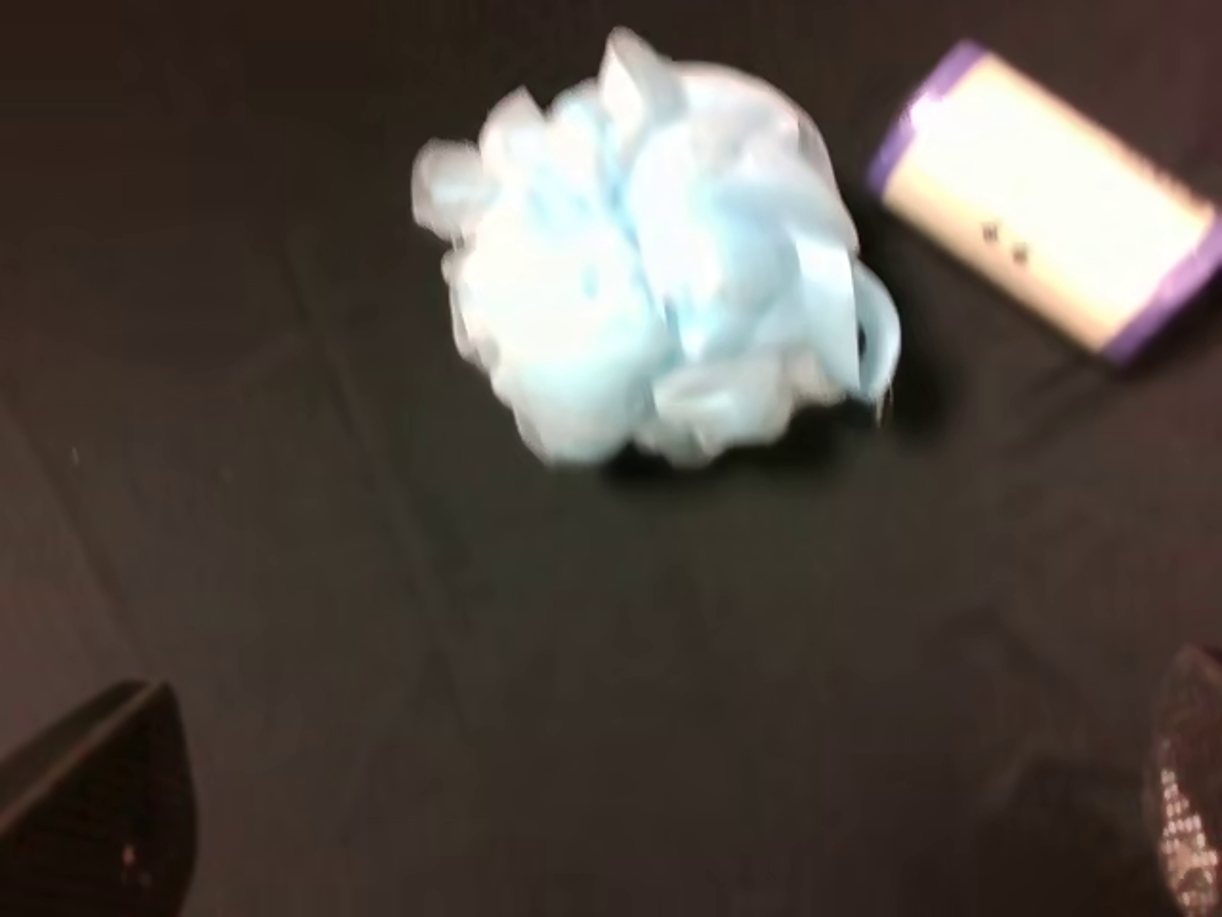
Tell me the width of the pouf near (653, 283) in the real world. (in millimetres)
Edge to edge, the pouf near (653, 283) spans 138 millimetres.

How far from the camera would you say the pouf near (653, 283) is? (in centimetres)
Measured from the camera, the pouf near (653, 283) is 36.4 centimetres away.

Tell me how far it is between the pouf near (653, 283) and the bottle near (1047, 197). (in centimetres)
A straight line from the pouf near (653, 283) to the bottle near (1047, 197) would be 14.5 centimetres long.

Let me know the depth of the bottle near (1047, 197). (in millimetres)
The range from the camera to the bottle near (1047, 197) is 401 millimetres.

